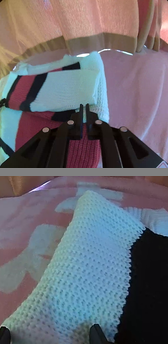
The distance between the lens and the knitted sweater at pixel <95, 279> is 5 inches.
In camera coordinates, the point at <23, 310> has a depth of 4 inches.
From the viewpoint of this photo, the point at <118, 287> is 5 inches away.
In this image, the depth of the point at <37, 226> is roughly 9 inches.
